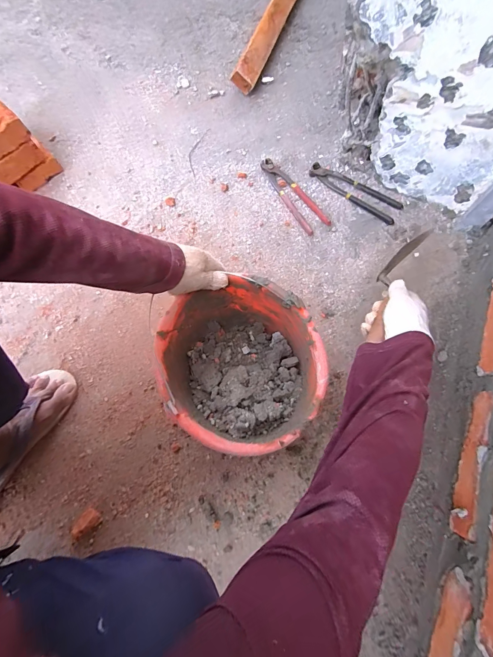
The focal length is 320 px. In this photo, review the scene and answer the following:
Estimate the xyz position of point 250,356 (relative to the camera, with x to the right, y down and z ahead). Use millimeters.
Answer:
(8, 43, 556)

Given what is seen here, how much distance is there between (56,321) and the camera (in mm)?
657

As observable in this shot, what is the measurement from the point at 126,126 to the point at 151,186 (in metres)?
0.22

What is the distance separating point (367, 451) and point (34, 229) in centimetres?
35.5

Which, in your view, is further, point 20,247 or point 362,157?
point 362,157

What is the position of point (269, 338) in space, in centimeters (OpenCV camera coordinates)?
(4.1, 1.3, 57.3)

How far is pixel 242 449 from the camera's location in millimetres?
422

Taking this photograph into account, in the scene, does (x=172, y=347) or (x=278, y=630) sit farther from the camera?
(x=172, y=347)

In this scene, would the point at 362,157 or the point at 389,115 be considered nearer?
the point at 389,115

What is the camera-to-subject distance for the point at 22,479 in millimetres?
581

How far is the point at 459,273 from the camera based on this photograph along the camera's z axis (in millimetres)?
625

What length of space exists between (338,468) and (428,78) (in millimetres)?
565

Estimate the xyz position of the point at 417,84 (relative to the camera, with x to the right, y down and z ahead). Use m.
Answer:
(0.270, -0.386, 0.466)

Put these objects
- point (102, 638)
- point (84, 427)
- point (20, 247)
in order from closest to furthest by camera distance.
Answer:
point (102, 638) < point (20, 247) < point (84, 427)

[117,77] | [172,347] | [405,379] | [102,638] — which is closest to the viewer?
[102,638]

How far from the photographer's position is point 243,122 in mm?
781

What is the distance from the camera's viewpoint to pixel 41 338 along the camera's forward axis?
0.65 meters

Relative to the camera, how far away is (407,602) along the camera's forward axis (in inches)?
19.51

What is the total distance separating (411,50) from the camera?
16.86 inches

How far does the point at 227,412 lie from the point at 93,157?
720mm

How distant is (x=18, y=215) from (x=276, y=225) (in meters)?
0.51

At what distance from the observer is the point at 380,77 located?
539mm

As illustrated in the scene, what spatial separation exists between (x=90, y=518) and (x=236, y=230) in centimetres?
58.0
